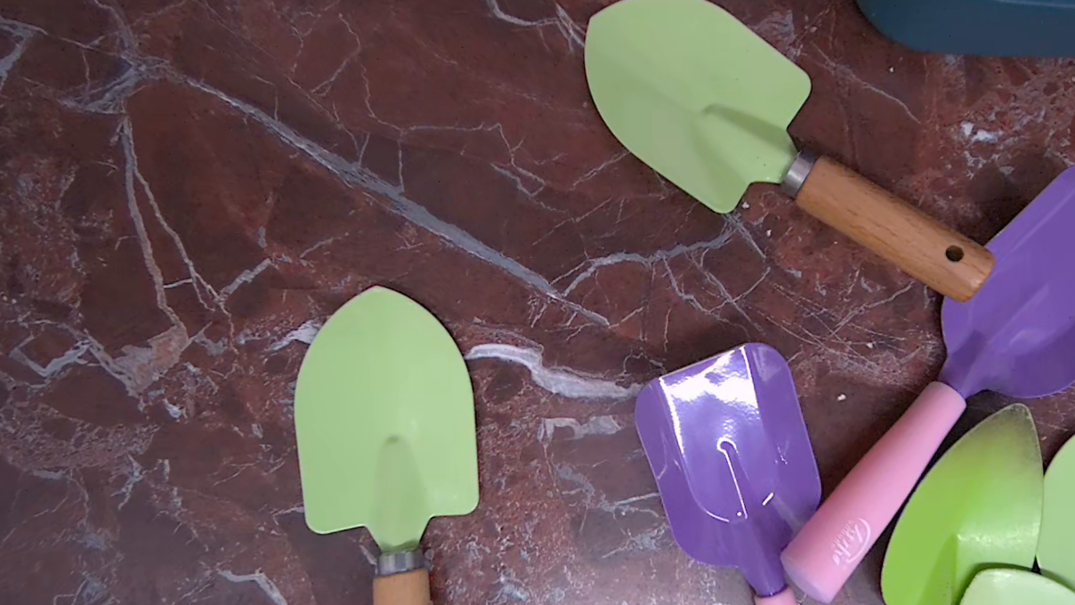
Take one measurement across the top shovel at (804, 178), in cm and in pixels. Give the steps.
True size ~ 19.1 cm
Edges: (593, 15), (959, 298)
Size in the image = sqrt((959 - 593)**2 + (298 - 15)**2) = 463 px
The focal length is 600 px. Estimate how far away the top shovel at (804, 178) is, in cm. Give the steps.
Distance from the camera = focal length * true size / size in the image = 600 * 19.1 / 463 = 24.8 cm
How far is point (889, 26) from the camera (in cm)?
25.6
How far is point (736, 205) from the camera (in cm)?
25.8
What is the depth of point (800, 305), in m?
0.270
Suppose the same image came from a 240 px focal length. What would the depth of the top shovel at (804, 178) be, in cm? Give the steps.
Distance from the camera = focal length * true size / size in the image = 240 * 19.1 / 463 = 9.9 cm
